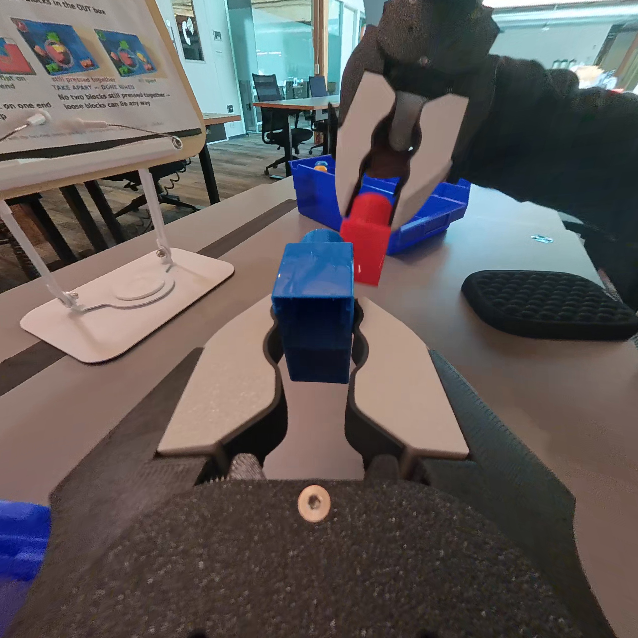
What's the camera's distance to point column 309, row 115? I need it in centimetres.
301

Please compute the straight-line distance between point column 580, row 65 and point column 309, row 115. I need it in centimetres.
527

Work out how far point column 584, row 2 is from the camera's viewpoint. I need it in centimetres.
429

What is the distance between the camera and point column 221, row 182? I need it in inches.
131

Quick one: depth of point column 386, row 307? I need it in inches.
14

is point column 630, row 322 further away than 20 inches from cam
Nope

